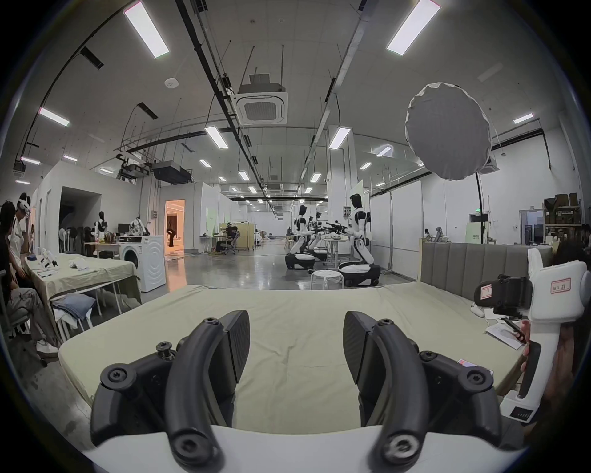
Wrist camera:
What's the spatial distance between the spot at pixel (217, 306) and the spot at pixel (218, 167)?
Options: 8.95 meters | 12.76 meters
8.95 meters
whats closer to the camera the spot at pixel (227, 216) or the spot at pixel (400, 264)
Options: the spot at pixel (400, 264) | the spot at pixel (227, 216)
the spot at pixel (400, 264)
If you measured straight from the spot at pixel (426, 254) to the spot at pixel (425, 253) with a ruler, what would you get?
0.02 meters.
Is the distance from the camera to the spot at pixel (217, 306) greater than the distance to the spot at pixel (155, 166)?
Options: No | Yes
No
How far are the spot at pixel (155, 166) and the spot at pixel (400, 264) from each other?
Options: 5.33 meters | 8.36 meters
8.36 meters
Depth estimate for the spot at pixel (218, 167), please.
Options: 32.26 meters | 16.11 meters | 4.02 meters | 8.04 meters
8.04 meters
